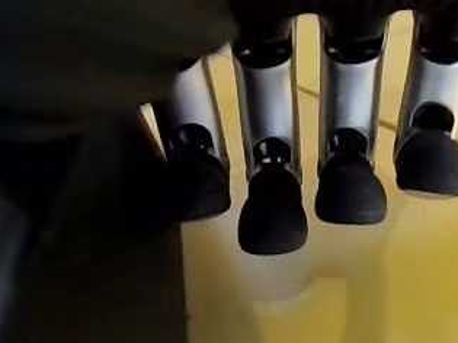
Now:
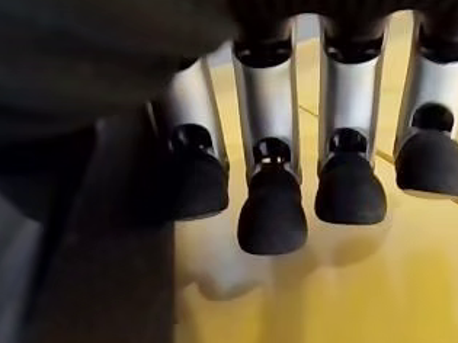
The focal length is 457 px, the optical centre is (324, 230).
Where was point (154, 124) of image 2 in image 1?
on the gripper
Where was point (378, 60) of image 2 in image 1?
on the gripper
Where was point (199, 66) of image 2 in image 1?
on the gripper
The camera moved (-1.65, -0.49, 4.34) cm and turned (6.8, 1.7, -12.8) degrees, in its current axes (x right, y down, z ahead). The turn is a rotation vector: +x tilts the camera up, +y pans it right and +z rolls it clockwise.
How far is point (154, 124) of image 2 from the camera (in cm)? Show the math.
Match in image 1: it moves with the camera, so can't triangulate
Depth by eye ≈ 10.5 cm
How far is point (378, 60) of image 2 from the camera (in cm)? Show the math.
Match in image 1: it moves with the camera, so can't triangulate
Depth by eye ≈ 10.2 cm
